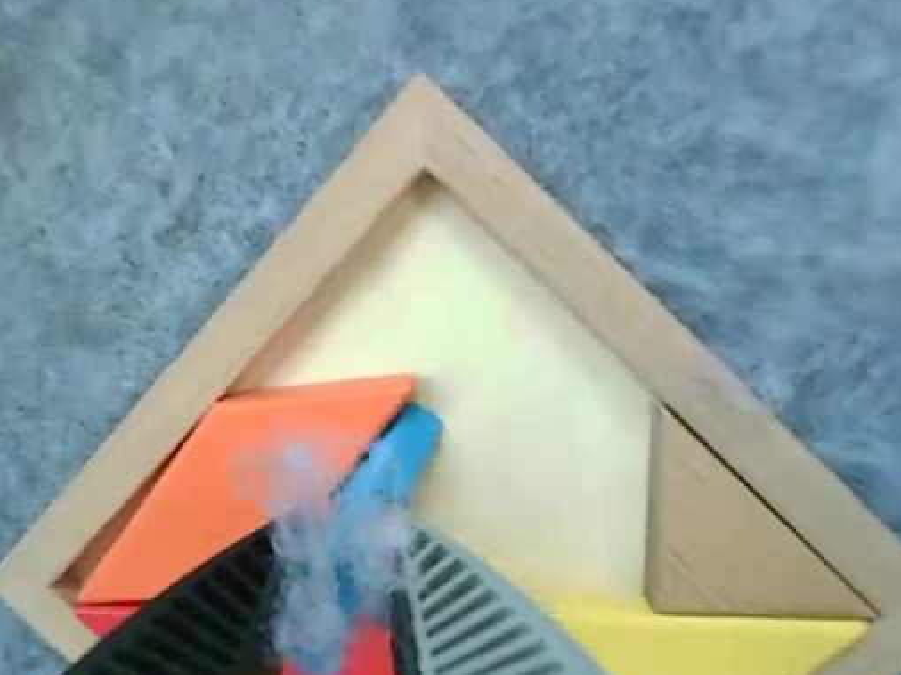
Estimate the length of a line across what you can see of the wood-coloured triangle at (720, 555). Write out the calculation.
Actual span ≈ 2.3 cm
Edge pixels: (666, 612), (766, 508)
Span in pixels = sqrt((766 - 666)^2 + (612 - 508)^2) = 144 px
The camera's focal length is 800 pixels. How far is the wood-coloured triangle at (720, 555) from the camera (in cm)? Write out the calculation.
Depth = focal length * actual span / span in pixels = 800 * 2.3 / 144 = 12.8 cm
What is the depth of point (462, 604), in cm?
10.5
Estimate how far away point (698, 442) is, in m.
0.125
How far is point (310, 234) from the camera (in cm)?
12.9
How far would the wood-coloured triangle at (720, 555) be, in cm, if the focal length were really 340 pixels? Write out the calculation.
Depth = focal length * actual span / span in pixels = 340 * 2.3 / 144 = 5.4 cm
